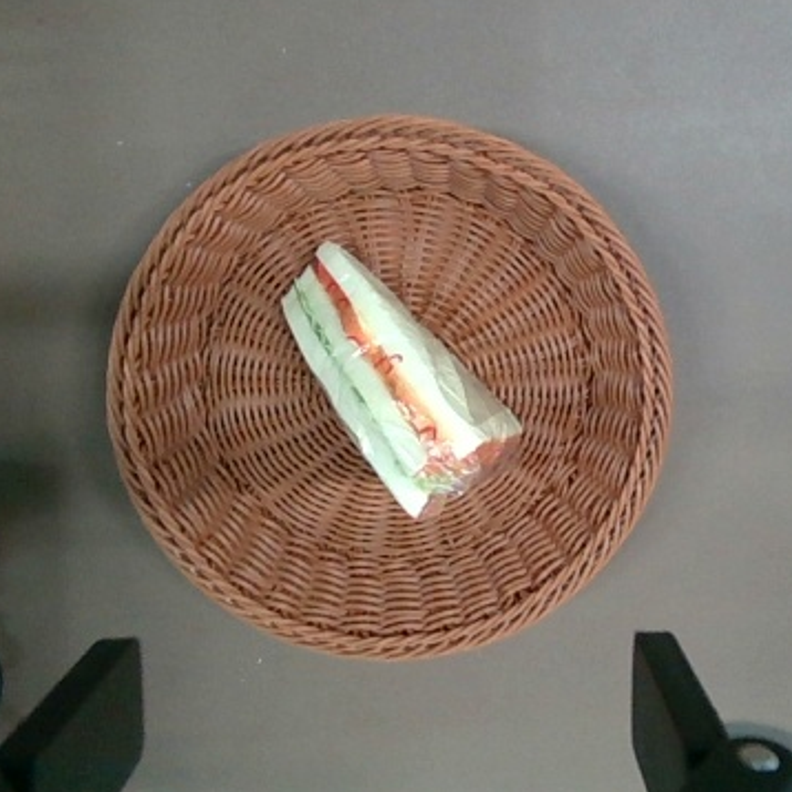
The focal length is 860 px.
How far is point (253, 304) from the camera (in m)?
0.48
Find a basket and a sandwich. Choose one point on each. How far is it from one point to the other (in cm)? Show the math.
Basket: at (215, 492), depth ≈ 48.1 cm
Sandwich: at (392, 381), depth ≈ 40.2 cm
Gap across the image ≈ 13.1 cm
Depth gap = 48.1 − 40.2 = 7.9 cm
Total distance = √(gap across the image² + depth gap²) = √(13.1² + 7.9²) = 15.3 cm
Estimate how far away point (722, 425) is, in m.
0.53
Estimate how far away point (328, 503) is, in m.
0.50
